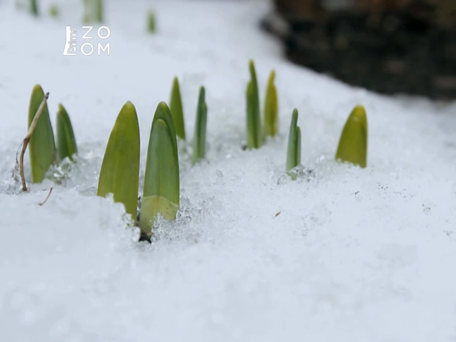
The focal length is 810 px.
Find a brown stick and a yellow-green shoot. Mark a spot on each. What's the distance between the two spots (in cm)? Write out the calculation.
Brown stick: pixel (27, 141), depth ≈ 37.8 cm
Yellow-green shoot: pixel (160, 173), depth ≈ 37.6 cm
Difference in the image plane ≈ 6.4 cm
Depth difference = 37.8 - 37.6 = 0.2 cm
Total distance = sqrt(difference in the image plane^2 + depth difference^2) = sqrt(6.4^2 + 0.2^2) = 6.4 cm
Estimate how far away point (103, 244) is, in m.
0.366
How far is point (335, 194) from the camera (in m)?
0.412
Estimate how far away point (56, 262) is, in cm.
35.4
